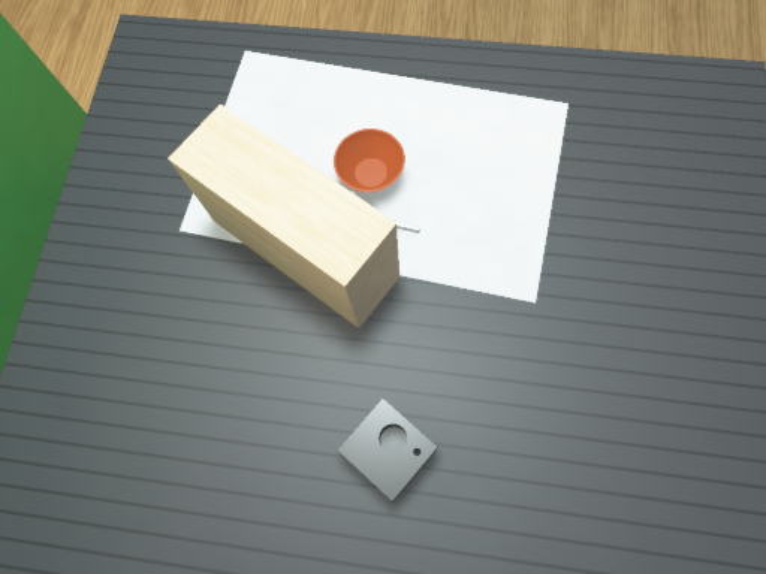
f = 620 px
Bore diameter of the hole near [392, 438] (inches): 1.1
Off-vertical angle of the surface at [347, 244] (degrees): 90
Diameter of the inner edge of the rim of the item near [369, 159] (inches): 3.0
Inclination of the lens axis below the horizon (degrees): 71
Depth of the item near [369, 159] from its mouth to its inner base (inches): 1.1
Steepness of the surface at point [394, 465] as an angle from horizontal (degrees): 0
